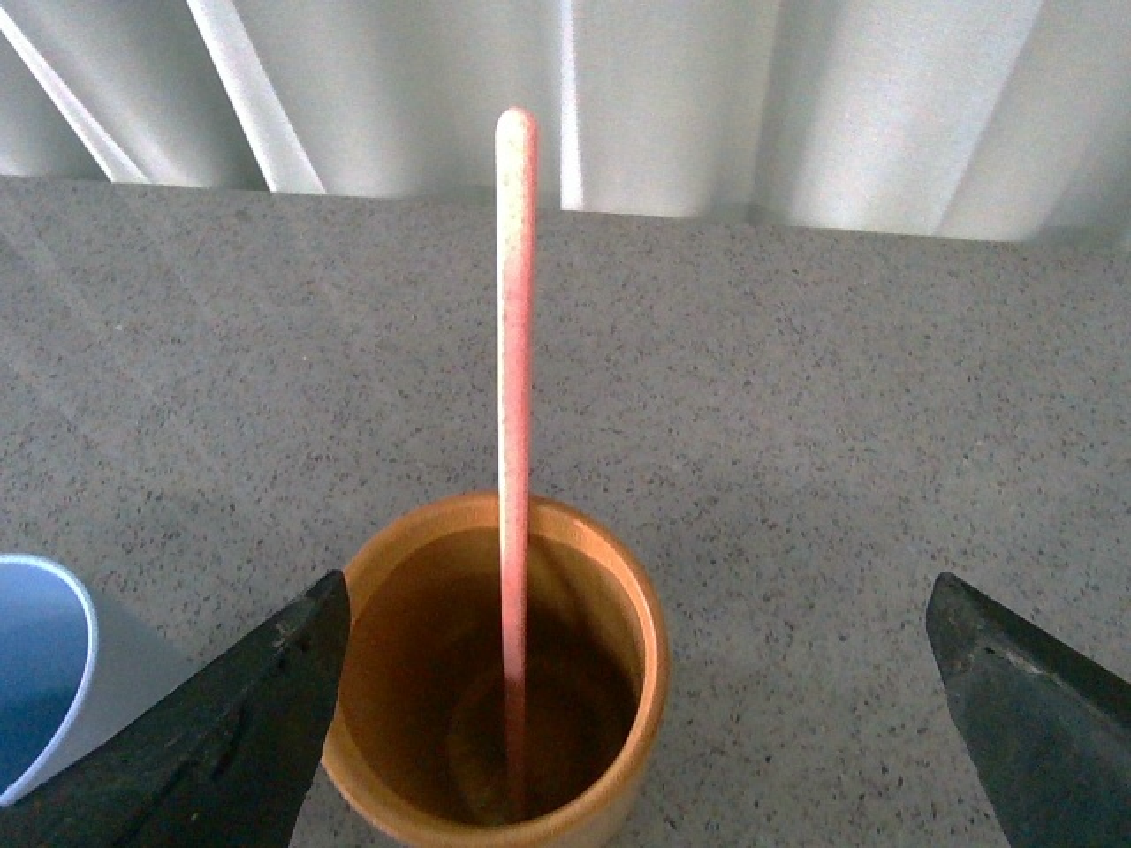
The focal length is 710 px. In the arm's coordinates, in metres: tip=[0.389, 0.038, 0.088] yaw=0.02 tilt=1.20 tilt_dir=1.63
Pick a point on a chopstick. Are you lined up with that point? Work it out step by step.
Chopstick: at (515, 352)
Spot straight below the gripper: (629, 717)
Error right in the image ≈ -0.020 m
Error up in the image ≈ 0.059 m
Image right, in the arm's axes = (cos(yaw), sin(yaw)) = (cos(0.02), sin(0.02)) = (1.000, 0.020)
Image up, in the arm's axes = (-sin(yaw), cos(yaw)) = (-0.020, 1.000)
Move = error right · image right + error up · image up = -0.020 · (1.000, 0.020) + 0.059 · (-0.020, 1.000) = (-0.021, 0.059) m
Goal = tip + move = (0.389, 0.038) + (-0.021, 0.059) = (0.368, 0.097) m
Length of the move = √((-0.021)² + 0.059²) = 0.063 m
Lined up (within 0.02 m)? 0.063 ≥ 0.02, so no
